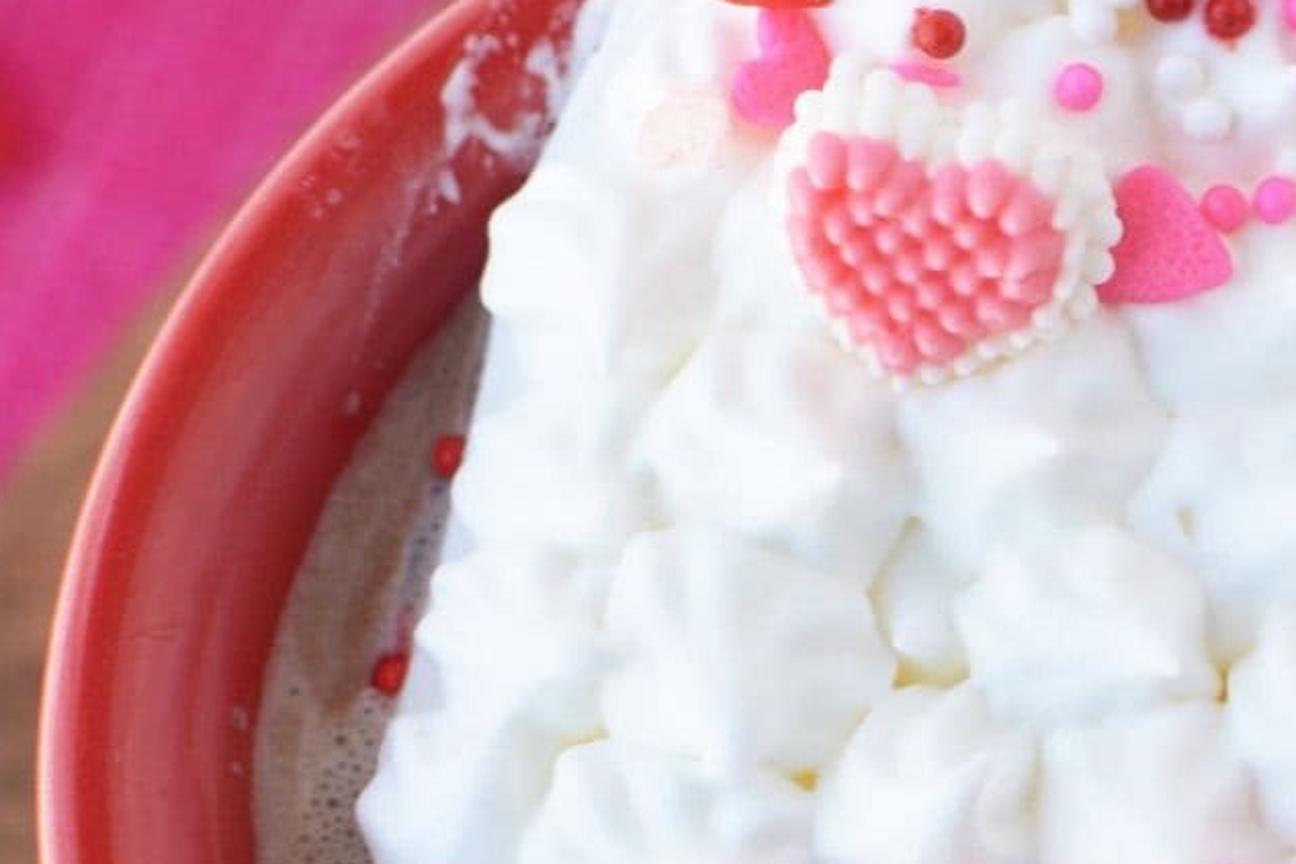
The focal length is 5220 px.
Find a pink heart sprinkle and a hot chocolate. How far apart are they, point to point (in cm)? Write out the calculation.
Pink heart sprinkle: pixel (922, 250), depth ≈ 19.4 cm
Hot chocolate: pixel (1116, 758), depth ≈ 19.9 cm
Offset in the image plane ≈ 2.0 cm
Depth offset = 19.9 − 19.4 = 0.5 cm
Distance = √(offset in the image plane² + depth offset²) = √(2.0² + 0.5²) = 2.1 cm
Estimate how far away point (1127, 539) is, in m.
0.20
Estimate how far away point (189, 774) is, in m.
0.20
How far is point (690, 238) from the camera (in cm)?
19.9
